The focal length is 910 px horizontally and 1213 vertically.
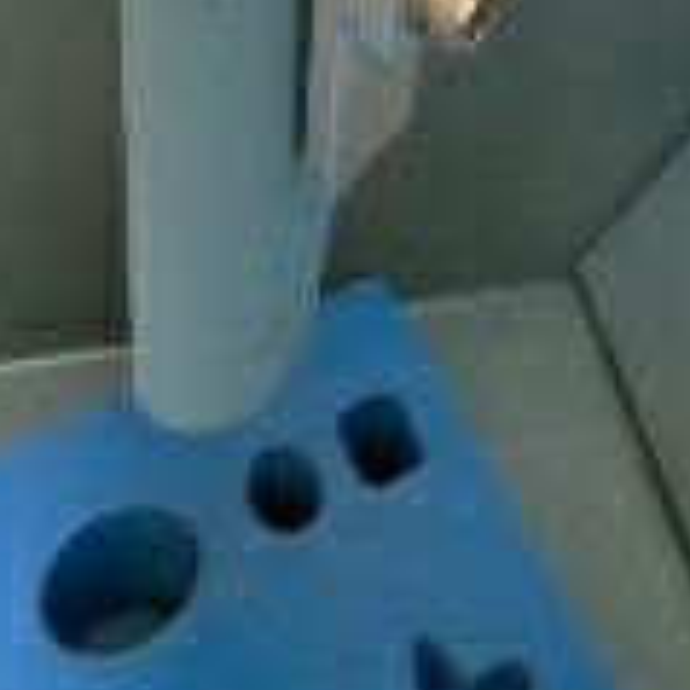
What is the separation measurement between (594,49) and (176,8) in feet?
0.829

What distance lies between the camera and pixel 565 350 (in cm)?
37.3

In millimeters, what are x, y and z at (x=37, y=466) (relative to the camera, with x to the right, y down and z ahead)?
(-90, 27, 260)

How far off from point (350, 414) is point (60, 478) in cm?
9.0

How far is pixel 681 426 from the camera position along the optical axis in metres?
0.345

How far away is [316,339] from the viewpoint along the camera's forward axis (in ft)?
0.971

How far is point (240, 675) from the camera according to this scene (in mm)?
241

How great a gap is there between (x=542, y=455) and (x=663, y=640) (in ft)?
0.197

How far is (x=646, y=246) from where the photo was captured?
370 millimetres

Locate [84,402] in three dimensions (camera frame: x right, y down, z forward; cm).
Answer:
(-9.7, 1.6, 33.0)

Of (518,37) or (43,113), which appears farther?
(518,37)

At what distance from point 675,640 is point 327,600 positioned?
0.434 ft

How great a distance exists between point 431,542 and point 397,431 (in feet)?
0.115

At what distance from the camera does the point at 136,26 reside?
0.416 feet

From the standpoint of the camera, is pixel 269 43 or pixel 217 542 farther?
pixel 217 542

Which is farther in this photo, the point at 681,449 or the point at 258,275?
the point at 681,449

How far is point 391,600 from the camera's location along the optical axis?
10.14 inches

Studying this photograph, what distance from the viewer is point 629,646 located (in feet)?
1.044

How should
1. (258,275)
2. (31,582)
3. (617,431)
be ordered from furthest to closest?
1. (617,431)
2. (31,582)
3. (258,275)

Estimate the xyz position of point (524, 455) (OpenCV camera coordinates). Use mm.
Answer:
(65, 29, 347)

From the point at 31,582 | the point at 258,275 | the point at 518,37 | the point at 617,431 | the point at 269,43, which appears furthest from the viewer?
the point at 617,431

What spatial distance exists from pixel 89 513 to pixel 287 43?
6.31 inches

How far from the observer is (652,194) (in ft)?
1.222
